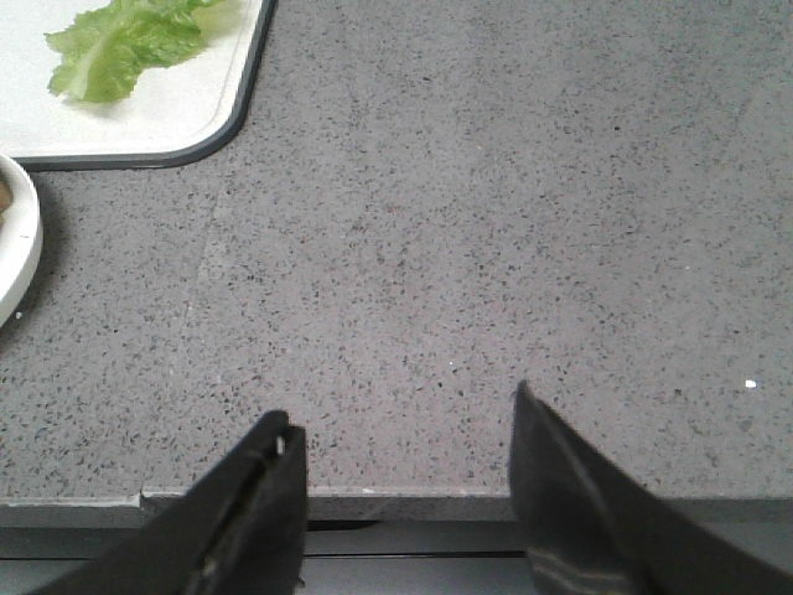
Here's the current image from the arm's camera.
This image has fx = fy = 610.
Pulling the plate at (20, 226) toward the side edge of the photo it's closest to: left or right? left
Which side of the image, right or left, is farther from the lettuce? right
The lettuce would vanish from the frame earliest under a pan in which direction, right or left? right
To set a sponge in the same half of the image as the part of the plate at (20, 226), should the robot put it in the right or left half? left
